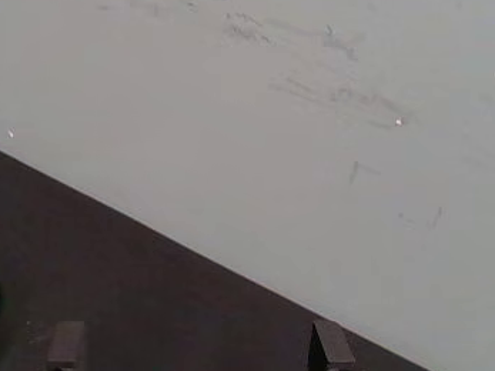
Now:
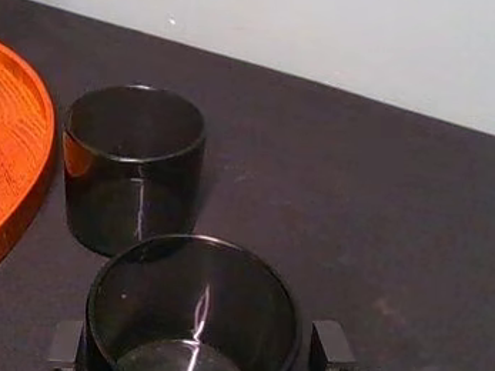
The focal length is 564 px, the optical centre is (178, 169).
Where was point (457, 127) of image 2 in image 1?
[262, 289]
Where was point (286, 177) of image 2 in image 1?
[89, 338]
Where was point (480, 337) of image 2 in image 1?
out of view
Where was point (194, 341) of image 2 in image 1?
out of view
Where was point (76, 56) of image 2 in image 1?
out of view
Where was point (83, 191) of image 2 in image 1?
out of view
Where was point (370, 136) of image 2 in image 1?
[181, 293]
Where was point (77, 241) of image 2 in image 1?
out of view
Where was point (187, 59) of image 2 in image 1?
[16, 179]
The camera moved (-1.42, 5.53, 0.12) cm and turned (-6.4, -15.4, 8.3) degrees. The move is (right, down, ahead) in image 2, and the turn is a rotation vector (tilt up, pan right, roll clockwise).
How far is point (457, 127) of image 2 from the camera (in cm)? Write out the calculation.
Match in image 1: (262, 289)
Lens distortion: small
Corrected for the turn = (262, 289) rotated by (6.4, 15.4, -8.3) degrees = (438, 206)
Parallax in y = 206 - 127 = 79 px
Pixels from centre = 206 - 169 = 37 px
Depth = (focal length * move down - pixels from centre * move ahead) / parallax = (564 * 5.53 - 37 * 0.12) / 79 = (3118.92 - 4.44) / 79 = 3114.48 / 79 = 39.4 cm
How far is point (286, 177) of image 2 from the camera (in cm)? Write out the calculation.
Match in image 1: (89, 338)
Lens distortion: small
Corrected for the turn = (89, 338) rotated by (6.4, 15.4, -8.3) degrees = (262, 271)
Parallax in y = 271 - 177 = 94 px
Pixels from centre = 271 - 169 = 102 px
Depth = (focal length * move down - pixels from centre * move ahead) / parallax = (564 * 5.53 - 102 * 0.12) / 94 = (3118.92 - 12.24) / 94 = 3106.68 / 94 = 33.0 cm
